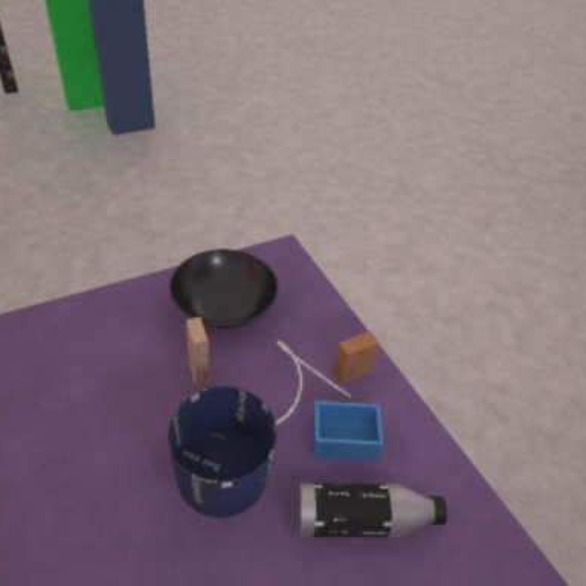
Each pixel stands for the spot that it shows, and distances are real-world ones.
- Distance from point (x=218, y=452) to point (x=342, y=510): 7 inches
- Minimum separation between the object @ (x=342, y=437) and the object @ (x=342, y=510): 2 inches
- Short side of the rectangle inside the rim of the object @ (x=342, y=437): 2 inches
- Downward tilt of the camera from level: 45°
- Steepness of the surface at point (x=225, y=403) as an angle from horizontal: 88°
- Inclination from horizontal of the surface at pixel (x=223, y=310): 0°
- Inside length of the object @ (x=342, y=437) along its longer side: 3 inches
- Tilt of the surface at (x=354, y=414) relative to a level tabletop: 87°
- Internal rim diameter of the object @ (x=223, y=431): 4 inches
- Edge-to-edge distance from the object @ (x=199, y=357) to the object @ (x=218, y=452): 3 inches
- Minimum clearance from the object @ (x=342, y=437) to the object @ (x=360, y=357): 2 inches
